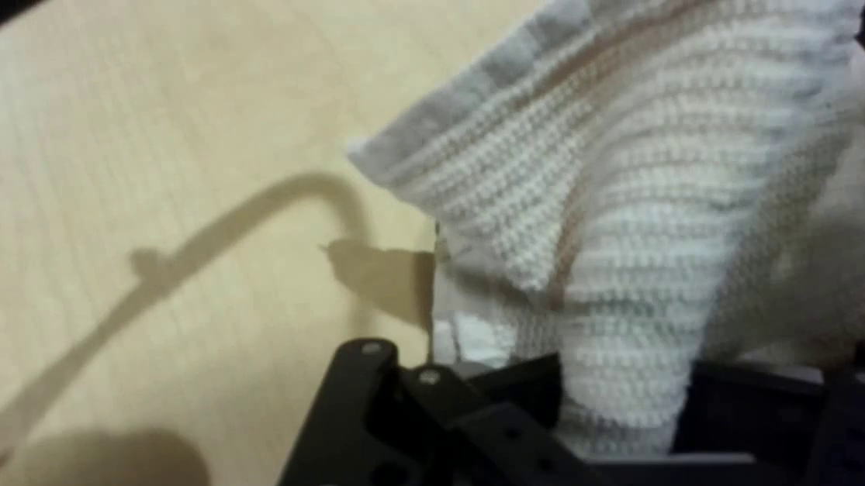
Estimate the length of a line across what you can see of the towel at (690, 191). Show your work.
Real span ~ 11.1 cm
Endpoints: (436, 298), (859, 120)
Span in the image = sqrt((859 - 436)**2 + (298 - 120)**2) = 459 px
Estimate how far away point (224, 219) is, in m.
0.174
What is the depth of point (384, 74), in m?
0.192
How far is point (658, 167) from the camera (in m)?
0.118
